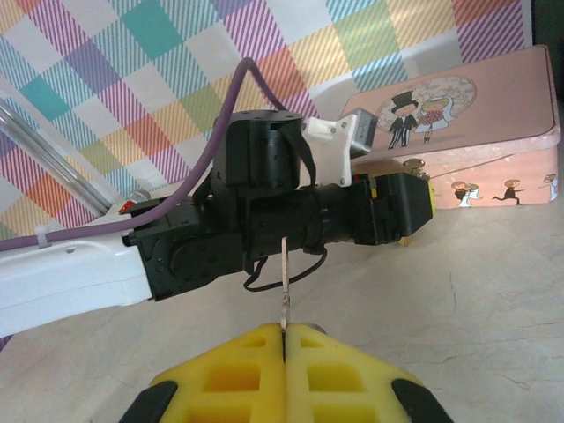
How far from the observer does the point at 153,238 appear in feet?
0.791

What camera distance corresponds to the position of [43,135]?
34.47 inches

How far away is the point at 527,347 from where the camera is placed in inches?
10.52

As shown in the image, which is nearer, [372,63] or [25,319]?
[25,319]

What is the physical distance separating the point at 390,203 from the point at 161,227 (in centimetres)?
19.8

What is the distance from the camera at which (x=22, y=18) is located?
0.672 meters

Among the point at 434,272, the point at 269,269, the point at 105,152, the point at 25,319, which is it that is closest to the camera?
the point at 25,319

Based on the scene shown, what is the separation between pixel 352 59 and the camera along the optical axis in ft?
2.000

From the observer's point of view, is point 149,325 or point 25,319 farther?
point 149,325

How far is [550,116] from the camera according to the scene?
306mm

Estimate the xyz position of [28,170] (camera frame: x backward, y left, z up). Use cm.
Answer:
(-86.2, 62.7, 10.6)

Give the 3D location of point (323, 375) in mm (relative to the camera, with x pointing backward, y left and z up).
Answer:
(-72, -10, -34)

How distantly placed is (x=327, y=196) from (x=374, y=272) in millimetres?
124

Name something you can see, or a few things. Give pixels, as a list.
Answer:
- key (285, 272)

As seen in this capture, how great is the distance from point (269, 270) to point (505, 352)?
27.8 centimetres

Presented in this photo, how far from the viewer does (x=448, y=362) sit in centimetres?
28.6

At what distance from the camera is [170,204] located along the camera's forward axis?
0.236 m

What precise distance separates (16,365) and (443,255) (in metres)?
0.718
